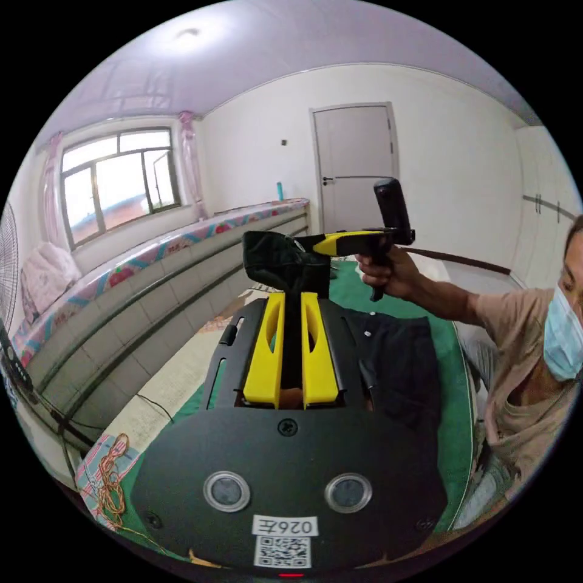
the spot at pixel 231,250 distance to camera = 1.38 m
the spot at pixel 407,356 z distance from camera = 0.45 m
the spot at pixel 280,148 camera range = 2.10 m
real distance the spot at pixel 378,167 to the spot at pixel 407,356 = 2.46 m
additional distance the spot at pixel 355,215 beyond the spot at pixel 378,167 = 0.54 m
